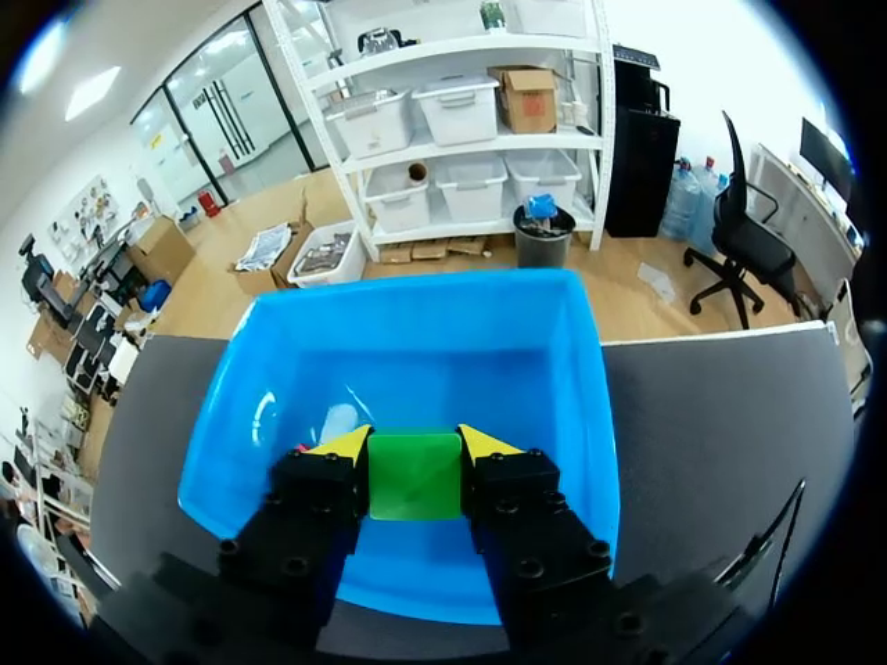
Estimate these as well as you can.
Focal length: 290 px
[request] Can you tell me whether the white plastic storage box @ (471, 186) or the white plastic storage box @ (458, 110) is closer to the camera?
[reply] The white plastic storage box @ (458, 110) is closest.
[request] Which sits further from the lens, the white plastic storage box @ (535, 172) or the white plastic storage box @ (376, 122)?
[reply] It's the white plastic storage box @ (535, 172).
